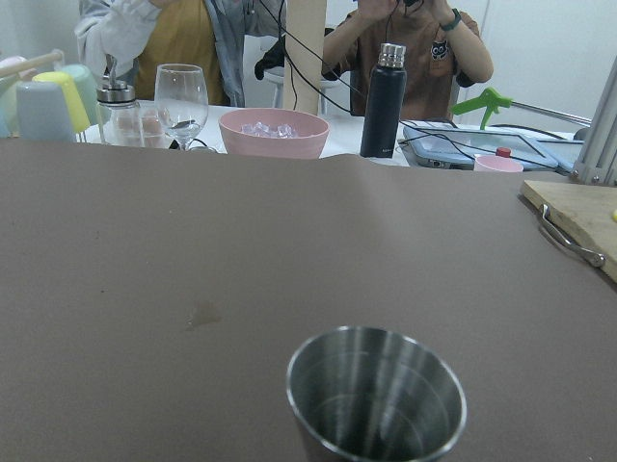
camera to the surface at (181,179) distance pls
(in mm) 520 millimeters
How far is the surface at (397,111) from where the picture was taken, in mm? 904 millimeters
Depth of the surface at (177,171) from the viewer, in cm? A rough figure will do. 54 centimeters
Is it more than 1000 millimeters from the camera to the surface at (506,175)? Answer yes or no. No
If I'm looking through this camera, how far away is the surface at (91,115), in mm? 744 millimeters
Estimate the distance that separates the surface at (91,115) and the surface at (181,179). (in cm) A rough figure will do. 34 centimeters
